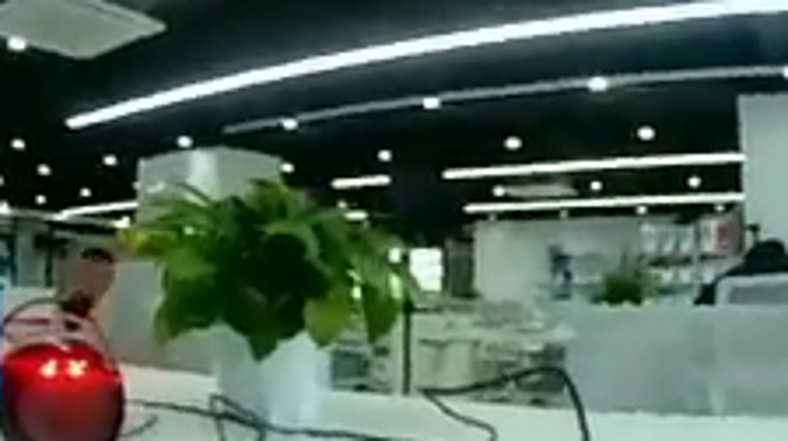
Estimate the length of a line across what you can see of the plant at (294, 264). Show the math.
Physical size ~ 28.4 cm
Edge pixels: (162, 278), (389, 255)
Size in the image = sqrt((389 - 162)**2 + (278 - 255)**2) = 228 px
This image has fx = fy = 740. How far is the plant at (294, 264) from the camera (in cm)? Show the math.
Depth = focal length * physical size / size in the image = 740 * 28.4 / 228 = 92.2 cm
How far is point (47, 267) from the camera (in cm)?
501.2
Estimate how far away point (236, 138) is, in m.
5.507
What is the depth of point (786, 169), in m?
4.874
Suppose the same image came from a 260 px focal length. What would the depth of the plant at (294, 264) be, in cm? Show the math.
Depth = focal length * physical size / size in the image = 260 * 28.4 / 228 = 32.4 cm
